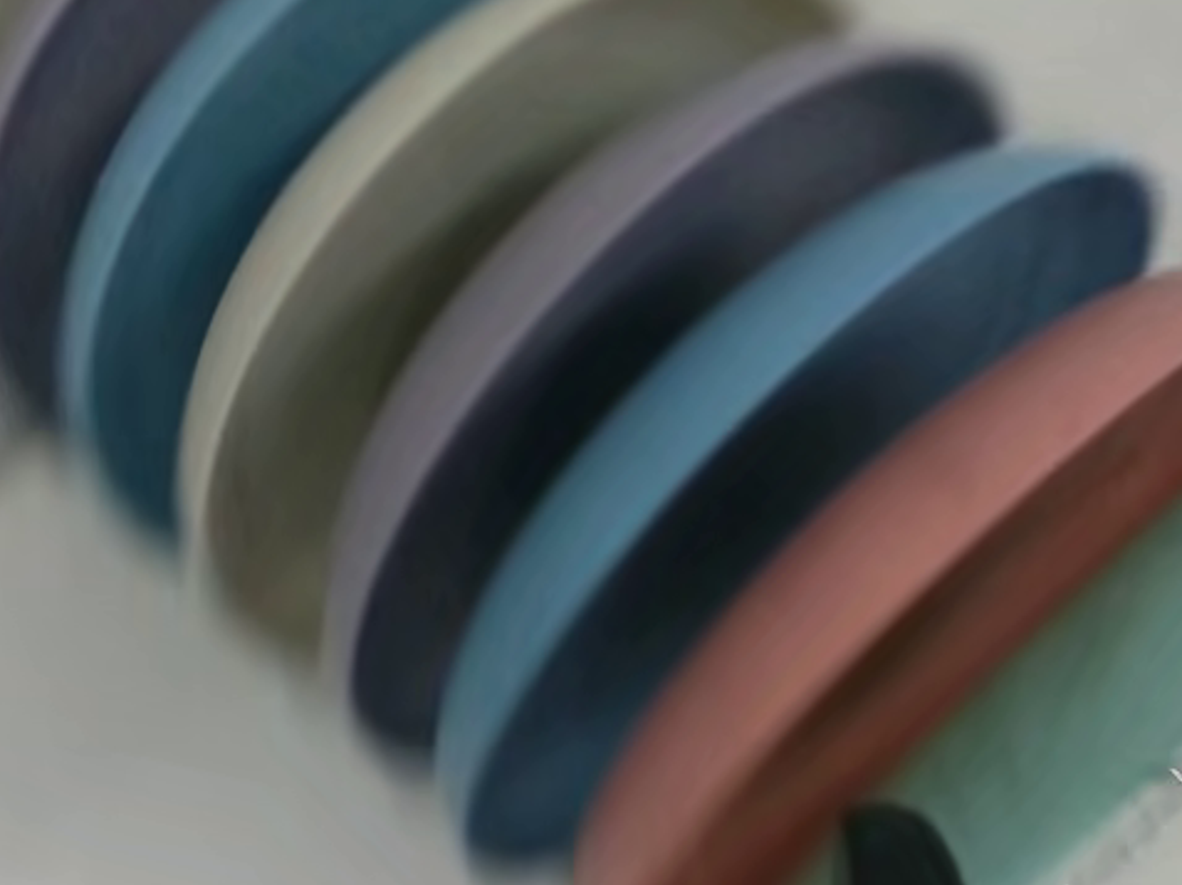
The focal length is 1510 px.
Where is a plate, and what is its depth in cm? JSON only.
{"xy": [537, 685], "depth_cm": 25.2}
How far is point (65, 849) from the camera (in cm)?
42.8
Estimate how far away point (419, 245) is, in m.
0.284
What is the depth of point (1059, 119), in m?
0.470
